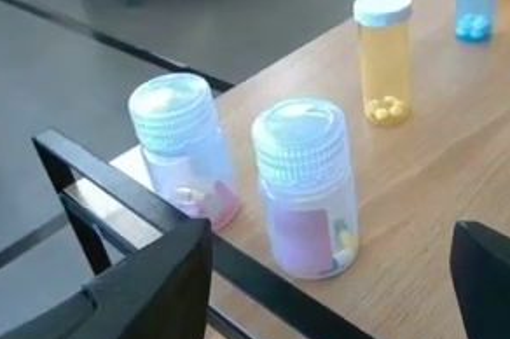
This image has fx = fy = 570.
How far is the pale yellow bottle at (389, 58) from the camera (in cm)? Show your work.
Actual size ≈ 2.4 cm
Edges: (360, 58), (409, 58)
Size in the image = 409 − 360 = 49 px
Depth = focal length × actual size ÷ size in the image = 570 × 2.4 ÷ 49 = 27.9 cm
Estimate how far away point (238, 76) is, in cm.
244.3
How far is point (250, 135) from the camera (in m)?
0.29
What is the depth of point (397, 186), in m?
0.25
